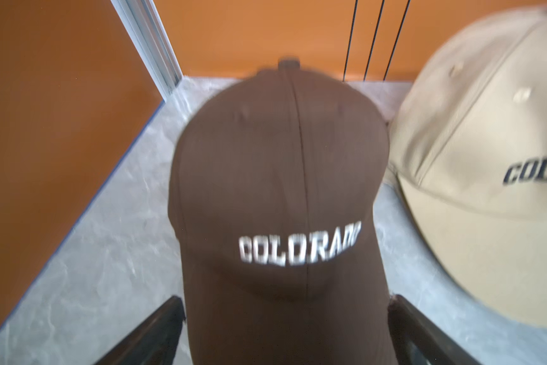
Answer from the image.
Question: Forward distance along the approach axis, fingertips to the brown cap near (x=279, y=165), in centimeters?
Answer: 4.0 cm.

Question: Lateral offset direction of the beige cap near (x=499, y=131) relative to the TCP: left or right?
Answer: Right.

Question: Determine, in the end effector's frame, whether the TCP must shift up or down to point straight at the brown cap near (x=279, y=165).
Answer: Up.

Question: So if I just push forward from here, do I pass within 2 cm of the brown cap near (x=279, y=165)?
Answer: No.

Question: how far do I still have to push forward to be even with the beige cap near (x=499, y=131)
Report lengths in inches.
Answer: 3.9 in.

